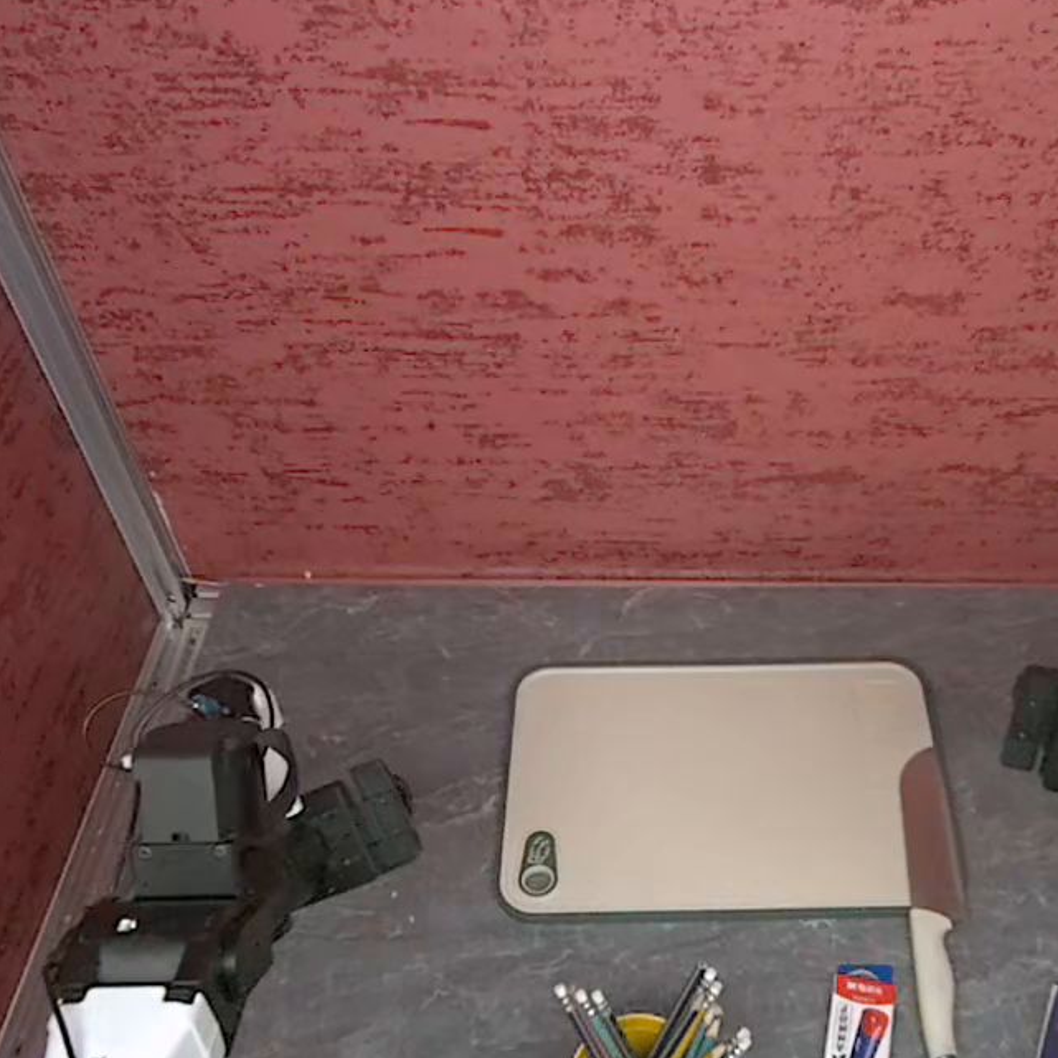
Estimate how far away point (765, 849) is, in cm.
102.4
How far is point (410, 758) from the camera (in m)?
1.100
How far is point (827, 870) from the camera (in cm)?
100.5
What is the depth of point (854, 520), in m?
1.207
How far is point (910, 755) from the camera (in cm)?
109.4
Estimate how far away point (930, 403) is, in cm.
109.5
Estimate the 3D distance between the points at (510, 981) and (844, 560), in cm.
56.2
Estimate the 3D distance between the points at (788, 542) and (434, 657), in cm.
37.6
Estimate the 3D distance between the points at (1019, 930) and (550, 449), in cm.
60.8
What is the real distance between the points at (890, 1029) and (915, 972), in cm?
5.6
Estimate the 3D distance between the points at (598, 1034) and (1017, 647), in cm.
62.1
